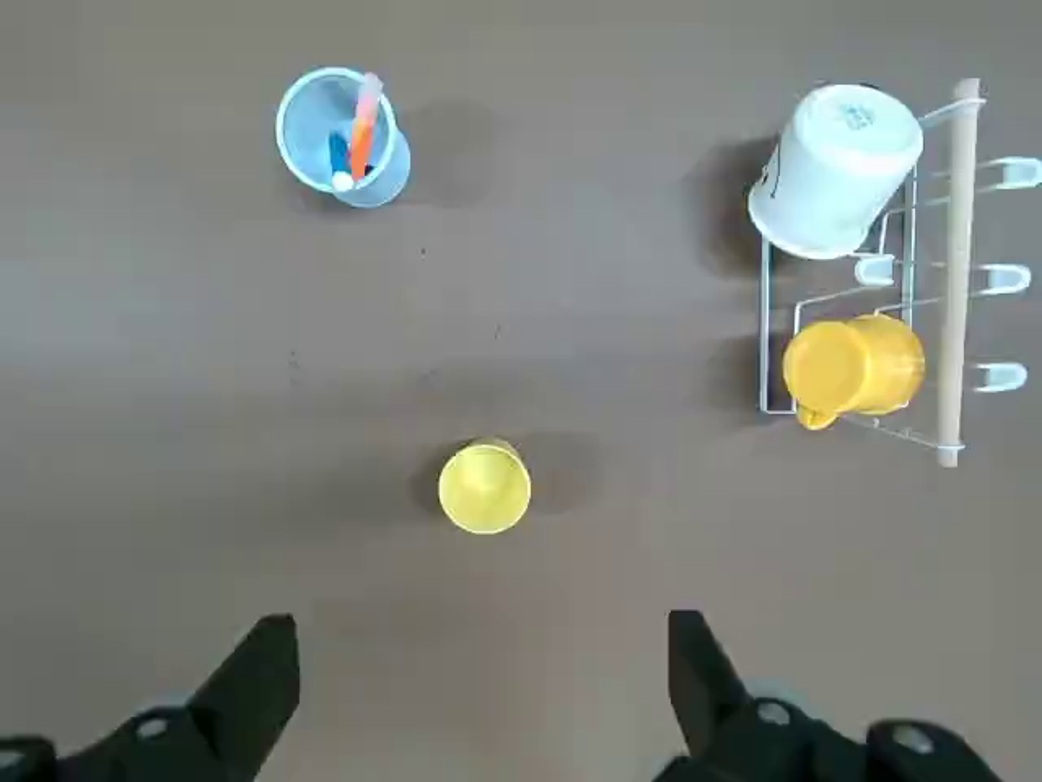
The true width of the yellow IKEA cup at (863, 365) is 0.07 m.
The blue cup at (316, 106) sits 0.49 m from the camera.
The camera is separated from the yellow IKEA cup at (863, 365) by 0.42 m.
